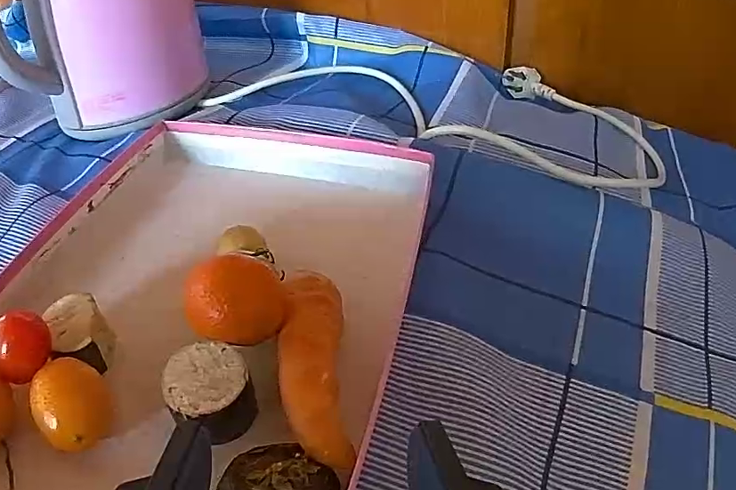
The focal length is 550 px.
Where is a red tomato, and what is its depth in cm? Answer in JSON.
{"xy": [20, 347], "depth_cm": 19.8}
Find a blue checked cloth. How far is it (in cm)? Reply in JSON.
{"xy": [717, 366], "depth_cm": 22.6}
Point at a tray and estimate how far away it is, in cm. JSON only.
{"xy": [336, 206], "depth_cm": 32.1}
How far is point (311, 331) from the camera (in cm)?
21.3
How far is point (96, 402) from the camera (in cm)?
19.7
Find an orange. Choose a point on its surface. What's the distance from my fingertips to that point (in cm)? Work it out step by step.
Where the fingertips would meet: pixel (311, 438), depth ≈ 12.9 cm
Orange: pixel (232, 298), depth ≈ 20.5 cm
Forward = object depth − fingertip depth = 20.5 − 12.9 = 7.6 cm
Right of the fingertips ≈ -2.9 cm
Down from the fingertips ≈ -3.2 cm
Total distance = √(forward² + right² + down²) = √(7.6² + (-2.9)² + (-3.2)²) = 8.7 cm
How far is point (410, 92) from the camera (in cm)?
45.0
